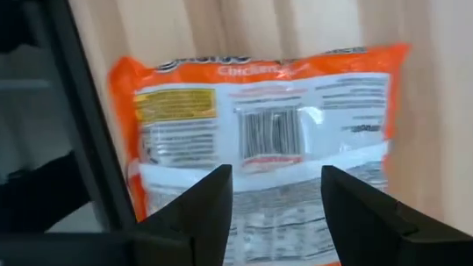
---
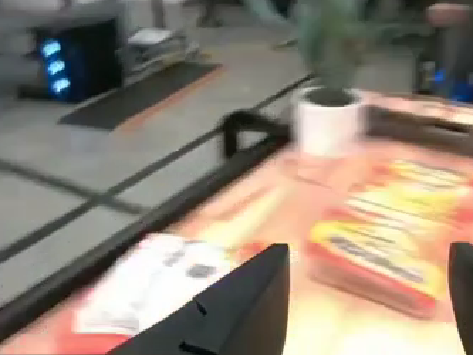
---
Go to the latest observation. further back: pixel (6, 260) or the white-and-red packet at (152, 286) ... pixel (6, 260)
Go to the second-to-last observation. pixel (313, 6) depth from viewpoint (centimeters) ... 12.4
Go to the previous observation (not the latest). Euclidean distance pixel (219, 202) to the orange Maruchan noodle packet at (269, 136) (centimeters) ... 6.0
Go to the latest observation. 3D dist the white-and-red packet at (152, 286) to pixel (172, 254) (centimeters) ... 5.5
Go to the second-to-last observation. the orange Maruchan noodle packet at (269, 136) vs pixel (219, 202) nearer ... pixel (219, 202)
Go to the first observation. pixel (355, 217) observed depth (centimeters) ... 7.6
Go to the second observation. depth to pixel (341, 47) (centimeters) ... 55.8
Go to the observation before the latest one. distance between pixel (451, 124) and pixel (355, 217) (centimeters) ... 9.8
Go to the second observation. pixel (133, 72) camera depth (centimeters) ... 388.8
